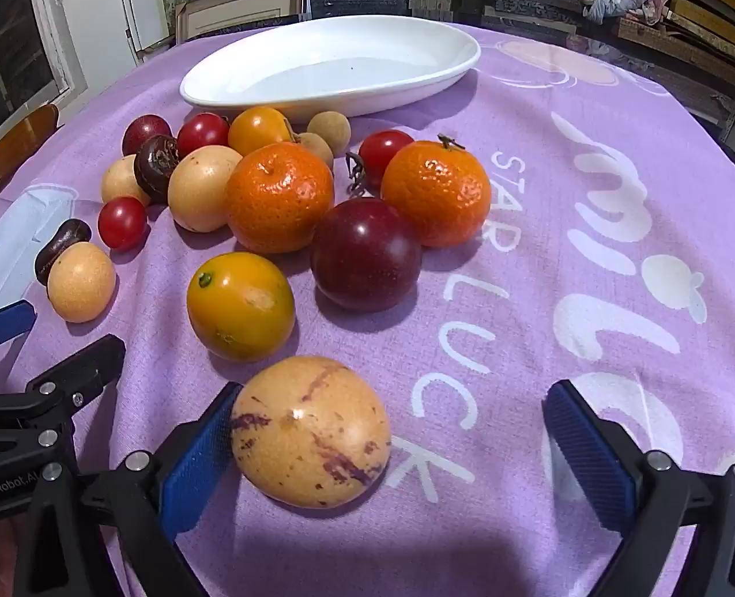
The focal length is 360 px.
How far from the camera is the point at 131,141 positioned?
0.18 meters

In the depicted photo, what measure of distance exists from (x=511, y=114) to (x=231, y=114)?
0.635ft

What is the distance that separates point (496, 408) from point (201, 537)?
11.0cm

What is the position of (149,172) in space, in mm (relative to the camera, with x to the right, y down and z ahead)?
(-118, -65, 155)

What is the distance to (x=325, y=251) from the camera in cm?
11.7

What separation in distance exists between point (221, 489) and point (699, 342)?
0.679 feet

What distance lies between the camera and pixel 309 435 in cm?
7.9

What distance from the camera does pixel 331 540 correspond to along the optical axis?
9.0cm

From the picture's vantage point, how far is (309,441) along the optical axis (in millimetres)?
79

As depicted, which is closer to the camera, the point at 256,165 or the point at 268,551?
the point at 268,551

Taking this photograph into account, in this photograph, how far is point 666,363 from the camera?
10.7 cm

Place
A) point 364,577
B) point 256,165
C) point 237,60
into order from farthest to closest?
point 237,60 > point 256,165 > point 364,577

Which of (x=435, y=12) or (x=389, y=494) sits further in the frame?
(x=435, y=12)

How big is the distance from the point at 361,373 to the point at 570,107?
284mm

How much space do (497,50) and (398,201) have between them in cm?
35.4

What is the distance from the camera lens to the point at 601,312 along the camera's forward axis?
0.409 feet

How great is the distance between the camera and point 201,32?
1094 millimetres

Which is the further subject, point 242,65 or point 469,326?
point 242,65

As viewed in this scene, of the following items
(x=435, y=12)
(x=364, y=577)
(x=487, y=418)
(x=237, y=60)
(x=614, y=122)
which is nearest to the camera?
(x=364, y=577)

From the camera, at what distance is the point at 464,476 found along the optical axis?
0.321 feet

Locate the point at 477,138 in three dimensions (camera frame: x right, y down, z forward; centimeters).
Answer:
(6.7, -10.1, 19.8)

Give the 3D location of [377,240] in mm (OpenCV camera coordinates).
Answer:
(3, -19, 114)

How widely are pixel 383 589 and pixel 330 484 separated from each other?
4.3 centimetres
